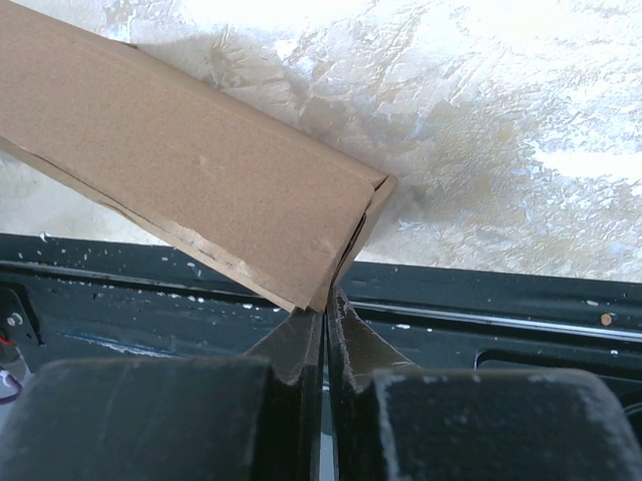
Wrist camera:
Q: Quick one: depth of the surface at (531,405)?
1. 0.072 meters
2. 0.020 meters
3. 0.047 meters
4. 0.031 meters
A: 4.
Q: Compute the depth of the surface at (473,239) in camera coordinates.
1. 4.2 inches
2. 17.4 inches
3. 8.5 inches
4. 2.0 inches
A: 3.
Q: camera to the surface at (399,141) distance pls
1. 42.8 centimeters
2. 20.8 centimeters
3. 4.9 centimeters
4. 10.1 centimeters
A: 2.
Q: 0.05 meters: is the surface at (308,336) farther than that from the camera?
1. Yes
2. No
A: 1.
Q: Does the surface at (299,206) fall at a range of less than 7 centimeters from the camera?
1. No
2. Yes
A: 1.
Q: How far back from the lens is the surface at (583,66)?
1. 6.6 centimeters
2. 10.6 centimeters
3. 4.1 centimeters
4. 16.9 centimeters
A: 4.
